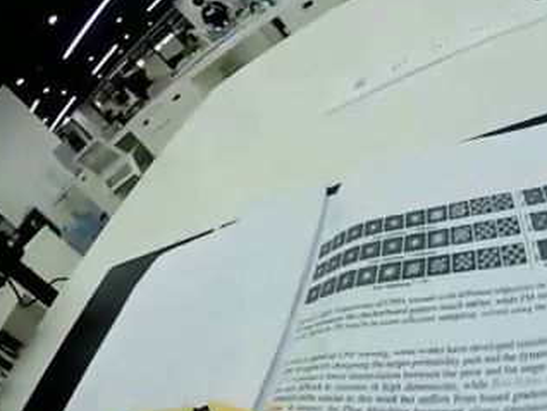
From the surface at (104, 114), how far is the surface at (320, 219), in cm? 539.7 centimeters
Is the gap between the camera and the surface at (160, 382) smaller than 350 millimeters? Yes
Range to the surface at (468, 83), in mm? 214 millimeters
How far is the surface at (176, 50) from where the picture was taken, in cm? 516.8 centimeters
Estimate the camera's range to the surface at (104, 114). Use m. 4.809 meters
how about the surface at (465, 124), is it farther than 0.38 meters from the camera No
